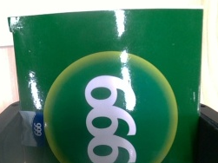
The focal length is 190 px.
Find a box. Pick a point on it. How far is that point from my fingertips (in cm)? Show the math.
Where the fingertips would meet: at (103, 108), depth ≈ 11.2 cm
Box: at (109, 59), depth ≈ 7.3 cm
Ahead = object depth - fingertip depth = 7.3 - 11.2 = -3.9 cm
Right of the fingertips ≈ -0.1 cm
Down from the fingertips ≈ -2.1 cm
Total distance = √(ahead² + right² + down²) = √((-3.9)² + (-0.1)² + (-2.1)²) = 4.4 cm
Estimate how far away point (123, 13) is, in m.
0.070
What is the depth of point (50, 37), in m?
0.075
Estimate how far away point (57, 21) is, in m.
0.073
